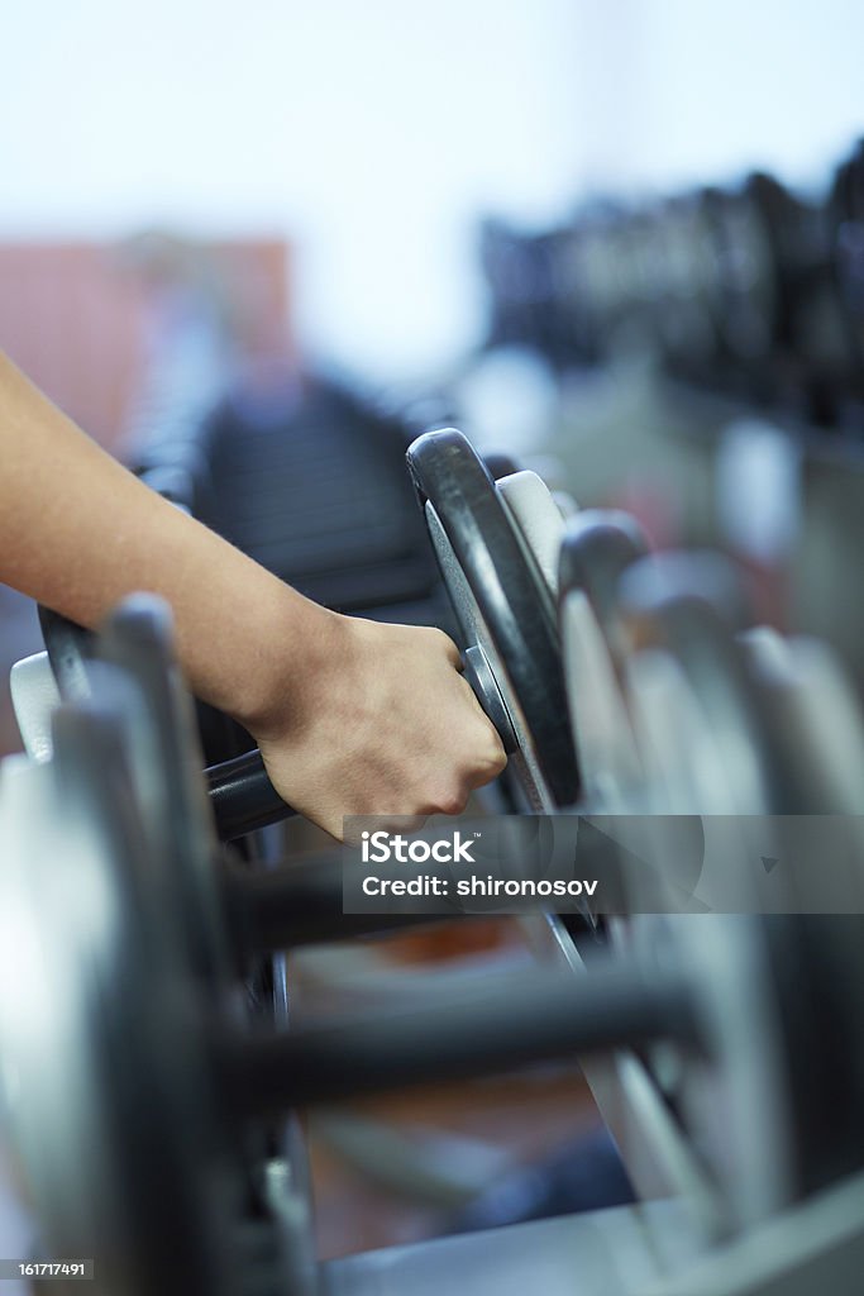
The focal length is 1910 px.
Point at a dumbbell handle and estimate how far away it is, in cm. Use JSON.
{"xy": [454, 1035], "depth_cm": 57.9}
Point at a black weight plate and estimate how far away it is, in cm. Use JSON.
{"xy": [499, 601], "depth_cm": 71.3}
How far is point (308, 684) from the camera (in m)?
0.79
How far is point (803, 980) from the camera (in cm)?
55.6
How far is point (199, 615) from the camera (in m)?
0.77
